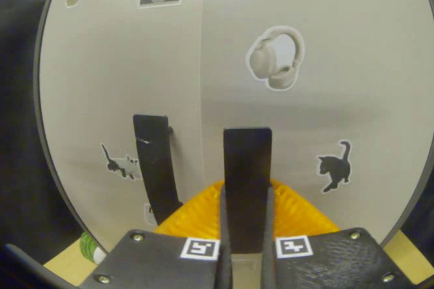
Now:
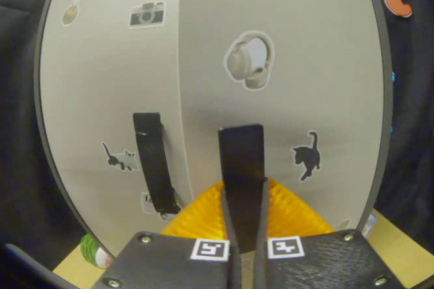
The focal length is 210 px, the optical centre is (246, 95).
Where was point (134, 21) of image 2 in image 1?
[144, 0]
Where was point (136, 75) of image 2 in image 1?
[143, 64]
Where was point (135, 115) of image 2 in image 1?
[136, 116]
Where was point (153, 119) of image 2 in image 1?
[158, 121]
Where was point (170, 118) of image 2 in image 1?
[182, 115]
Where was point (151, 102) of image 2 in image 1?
[160, 94]
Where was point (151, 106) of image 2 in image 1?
[159, 100]
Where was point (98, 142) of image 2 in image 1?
[98, 142]
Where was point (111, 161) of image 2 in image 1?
[111, 166]
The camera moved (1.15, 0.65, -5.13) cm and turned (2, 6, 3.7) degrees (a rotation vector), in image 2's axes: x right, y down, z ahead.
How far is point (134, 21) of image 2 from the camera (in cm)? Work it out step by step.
In image 1: (144, 0)
Lens distortion: too large to triangulate
Depth by eye ≈ 21.7 cm
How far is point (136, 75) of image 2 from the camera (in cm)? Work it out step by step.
In image 1: (143, 64)
Lens distortion: too large to triangulate
Depth by eye ≈ 21.8 cm
